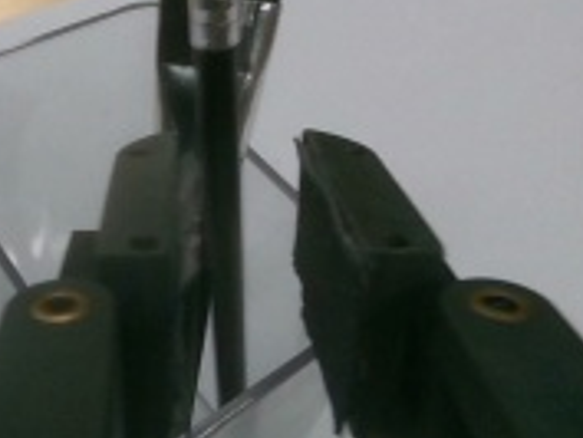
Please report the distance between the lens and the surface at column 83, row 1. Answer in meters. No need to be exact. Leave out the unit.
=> 0.27
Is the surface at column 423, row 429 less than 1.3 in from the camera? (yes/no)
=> No.
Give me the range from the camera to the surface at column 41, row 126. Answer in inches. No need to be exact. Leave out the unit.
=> 5
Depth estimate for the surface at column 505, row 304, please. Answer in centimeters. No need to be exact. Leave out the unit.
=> 7
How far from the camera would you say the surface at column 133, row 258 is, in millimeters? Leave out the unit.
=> 71
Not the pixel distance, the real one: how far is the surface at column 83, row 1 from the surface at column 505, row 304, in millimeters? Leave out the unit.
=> 243
